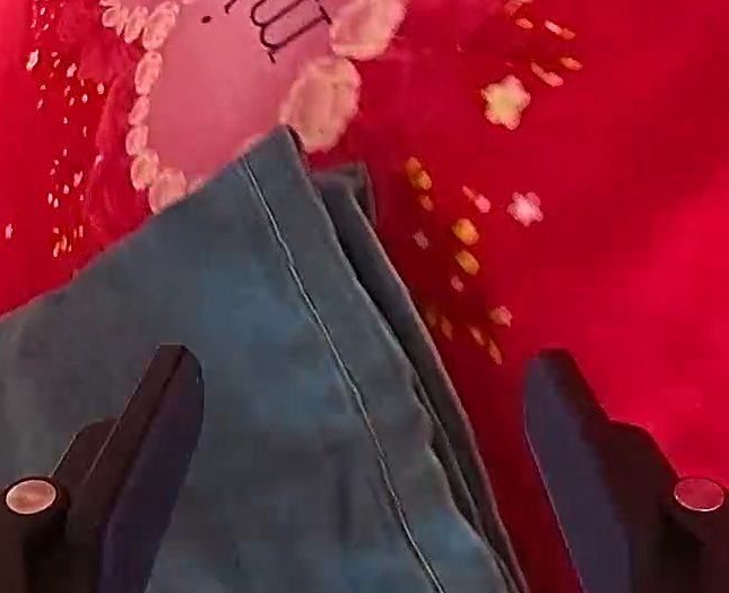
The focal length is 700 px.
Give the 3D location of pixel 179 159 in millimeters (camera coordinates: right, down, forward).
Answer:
(-71, -51, 257)

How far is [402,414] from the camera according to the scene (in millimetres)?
164

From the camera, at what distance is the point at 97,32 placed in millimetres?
319

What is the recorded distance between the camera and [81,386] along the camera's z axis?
231 mm

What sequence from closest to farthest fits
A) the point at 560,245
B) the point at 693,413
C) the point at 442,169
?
the point at 693,413
the point at 560,245
the point at 442,169

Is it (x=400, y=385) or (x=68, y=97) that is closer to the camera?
(x=400, y=385)

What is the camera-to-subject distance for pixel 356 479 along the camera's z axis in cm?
16.7

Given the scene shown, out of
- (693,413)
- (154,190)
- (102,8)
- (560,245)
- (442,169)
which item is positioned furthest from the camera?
(102,8)

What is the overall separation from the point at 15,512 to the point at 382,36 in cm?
17.7

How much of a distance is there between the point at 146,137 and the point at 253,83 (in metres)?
0.062

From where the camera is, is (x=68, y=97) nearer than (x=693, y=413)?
No

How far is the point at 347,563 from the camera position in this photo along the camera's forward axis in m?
0.165

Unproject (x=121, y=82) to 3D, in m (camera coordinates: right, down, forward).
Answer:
(-0.112, -0.096, 0.295)

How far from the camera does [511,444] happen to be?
0.539 ft

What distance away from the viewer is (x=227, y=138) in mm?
242

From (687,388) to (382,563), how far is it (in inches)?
3.18

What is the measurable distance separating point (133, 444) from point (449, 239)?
11.1 cm

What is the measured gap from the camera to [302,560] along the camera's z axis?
17.1 cm

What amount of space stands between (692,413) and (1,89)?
410 mm

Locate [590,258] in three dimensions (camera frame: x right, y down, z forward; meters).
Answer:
(0.053, -0.008, 0.159)

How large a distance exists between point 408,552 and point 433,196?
0.306ft

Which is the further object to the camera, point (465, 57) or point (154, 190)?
point (154, 190)

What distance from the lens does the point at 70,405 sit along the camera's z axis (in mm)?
232
